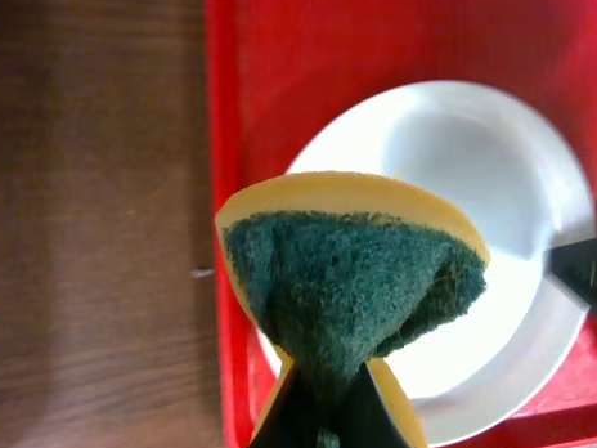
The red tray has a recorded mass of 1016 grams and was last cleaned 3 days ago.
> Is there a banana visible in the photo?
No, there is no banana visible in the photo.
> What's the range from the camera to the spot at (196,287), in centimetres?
approximately 20.9cm
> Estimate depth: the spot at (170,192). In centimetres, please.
approximately 20.1cm
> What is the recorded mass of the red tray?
1016 grams.
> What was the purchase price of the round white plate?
The photo cannot show that.
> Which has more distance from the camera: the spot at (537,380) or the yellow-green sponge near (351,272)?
the spot at (537,380)
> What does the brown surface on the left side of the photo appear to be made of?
The brown surface appears to be made of wood.
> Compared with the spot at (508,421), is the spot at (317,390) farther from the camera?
no
